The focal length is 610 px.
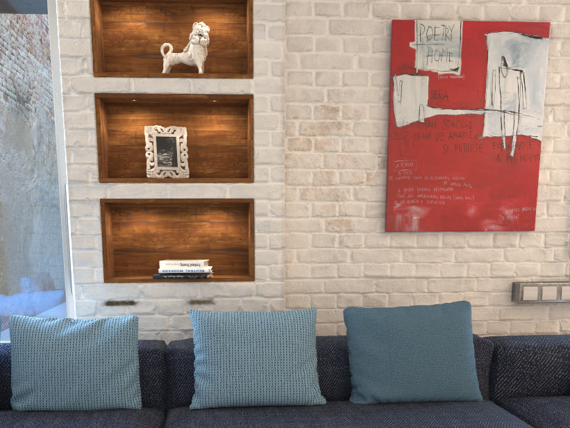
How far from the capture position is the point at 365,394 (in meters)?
2.36

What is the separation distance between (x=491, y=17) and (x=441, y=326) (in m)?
1.52

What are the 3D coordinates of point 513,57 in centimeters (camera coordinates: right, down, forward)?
(106, -71, 309)

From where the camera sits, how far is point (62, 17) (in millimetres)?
2726

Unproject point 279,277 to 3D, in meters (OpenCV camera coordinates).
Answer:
(-0.02, 0.29, 2.79)

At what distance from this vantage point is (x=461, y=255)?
3.07 metres

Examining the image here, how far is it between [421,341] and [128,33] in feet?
6.18

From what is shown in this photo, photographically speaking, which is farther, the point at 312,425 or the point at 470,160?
the point at 470,160

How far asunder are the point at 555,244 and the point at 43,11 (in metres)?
2.69

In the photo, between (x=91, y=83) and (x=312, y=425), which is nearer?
(x=312, y=425)

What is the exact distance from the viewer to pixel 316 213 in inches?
118

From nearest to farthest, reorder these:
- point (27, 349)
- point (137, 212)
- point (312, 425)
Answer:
point (312, 425), point (27, 349), point (137, 212)

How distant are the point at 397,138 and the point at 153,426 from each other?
68.8 inches

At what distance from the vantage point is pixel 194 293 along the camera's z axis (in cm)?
275

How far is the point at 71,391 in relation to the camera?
88.7 inches

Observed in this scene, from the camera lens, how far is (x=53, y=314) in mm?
2938

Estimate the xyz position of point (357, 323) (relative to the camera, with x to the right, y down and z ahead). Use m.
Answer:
(0.30, 0.44, 2.45)

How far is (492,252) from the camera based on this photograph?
122 inches

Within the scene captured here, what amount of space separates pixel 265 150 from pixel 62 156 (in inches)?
37.7

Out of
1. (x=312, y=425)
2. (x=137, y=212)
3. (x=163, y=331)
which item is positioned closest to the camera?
(x=312, y=425)

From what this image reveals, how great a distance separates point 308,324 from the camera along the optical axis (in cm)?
243

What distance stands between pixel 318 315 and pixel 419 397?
30.0 inches

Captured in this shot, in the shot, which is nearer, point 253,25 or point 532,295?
point 253,25
